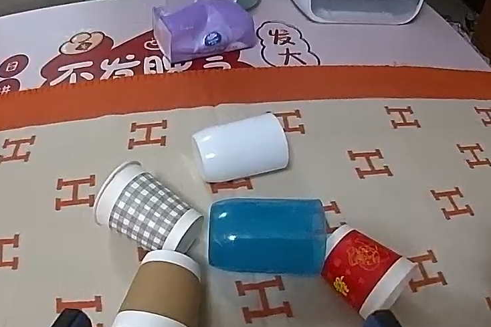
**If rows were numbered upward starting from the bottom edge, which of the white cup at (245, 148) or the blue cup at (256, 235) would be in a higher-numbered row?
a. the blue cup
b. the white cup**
b

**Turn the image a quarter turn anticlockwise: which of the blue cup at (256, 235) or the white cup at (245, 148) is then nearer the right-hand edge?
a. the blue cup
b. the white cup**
a

